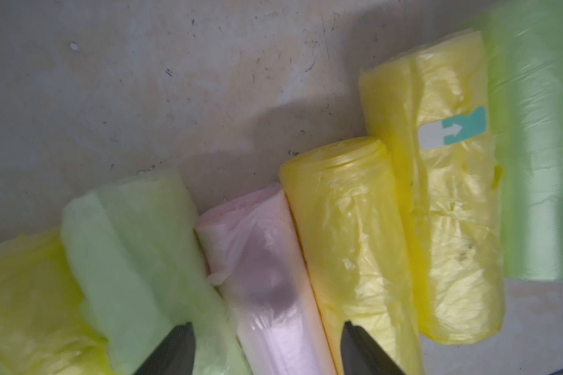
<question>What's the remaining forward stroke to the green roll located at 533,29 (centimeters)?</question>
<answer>5.1 cm.</answer>
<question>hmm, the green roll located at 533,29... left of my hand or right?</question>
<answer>Right.</answer>
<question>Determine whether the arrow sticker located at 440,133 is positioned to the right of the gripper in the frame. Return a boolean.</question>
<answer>True</answer>
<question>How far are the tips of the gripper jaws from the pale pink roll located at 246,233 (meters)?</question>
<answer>0.037 m.</answer>
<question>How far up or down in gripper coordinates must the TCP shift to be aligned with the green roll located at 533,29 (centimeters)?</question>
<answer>9.8 cm up.</answer>
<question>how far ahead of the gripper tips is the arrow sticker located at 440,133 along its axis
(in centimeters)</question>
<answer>3.6 cm.</answer>
